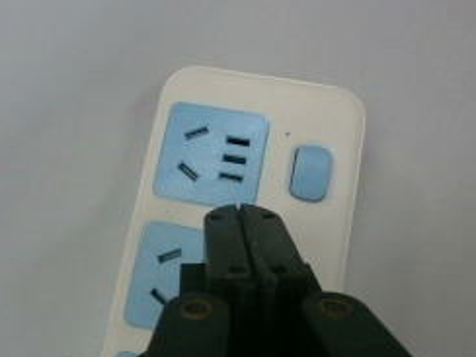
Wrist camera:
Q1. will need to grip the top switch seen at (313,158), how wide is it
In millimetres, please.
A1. 12 mm

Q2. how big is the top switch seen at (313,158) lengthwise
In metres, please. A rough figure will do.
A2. That's around 0.02 m.

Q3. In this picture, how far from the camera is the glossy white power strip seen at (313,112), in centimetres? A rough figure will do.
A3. Approximately 14 cm.

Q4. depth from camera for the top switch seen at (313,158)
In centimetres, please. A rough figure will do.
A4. Estimated at 14 cm.

